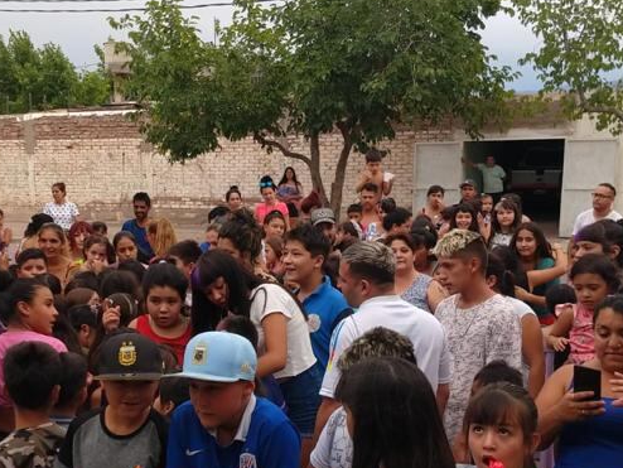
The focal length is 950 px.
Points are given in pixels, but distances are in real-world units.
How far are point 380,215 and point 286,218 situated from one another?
0.95 meters

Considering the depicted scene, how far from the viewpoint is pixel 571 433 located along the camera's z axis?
353 centimetres

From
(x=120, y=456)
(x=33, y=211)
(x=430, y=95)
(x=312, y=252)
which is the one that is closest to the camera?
(x=120, y=456)

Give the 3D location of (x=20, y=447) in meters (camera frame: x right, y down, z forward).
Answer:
(-1.04, 0.76, 3.31)

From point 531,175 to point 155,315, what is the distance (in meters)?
21.2

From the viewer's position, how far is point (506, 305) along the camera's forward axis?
453cm

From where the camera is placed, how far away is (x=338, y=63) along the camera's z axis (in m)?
15.8

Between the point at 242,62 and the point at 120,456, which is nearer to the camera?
the point at 120,456

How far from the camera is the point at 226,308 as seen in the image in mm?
4605

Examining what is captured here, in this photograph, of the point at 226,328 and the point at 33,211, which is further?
the point at 33,211

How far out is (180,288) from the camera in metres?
4.60

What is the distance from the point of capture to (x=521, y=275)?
22.2 ft

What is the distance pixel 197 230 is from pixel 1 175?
8158mm

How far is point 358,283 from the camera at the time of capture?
14.2 feet

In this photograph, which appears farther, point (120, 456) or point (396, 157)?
point (396, 157)

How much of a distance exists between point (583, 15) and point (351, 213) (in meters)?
7.89

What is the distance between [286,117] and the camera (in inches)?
765

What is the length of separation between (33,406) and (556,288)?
331 centimetres

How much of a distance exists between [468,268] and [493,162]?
16044mm

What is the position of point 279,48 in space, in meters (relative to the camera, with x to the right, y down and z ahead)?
(-0.57, -3.22, 16.87)

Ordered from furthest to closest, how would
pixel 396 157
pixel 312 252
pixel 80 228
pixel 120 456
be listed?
pixel 396 157
pixel 80 228
pixel 312 252
pixel 120 456

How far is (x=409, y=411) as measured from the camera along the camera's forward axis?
2.50 meters

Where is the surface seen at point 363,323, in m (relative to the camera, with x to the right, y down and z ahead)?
(0.23, 0.39, 4.11)
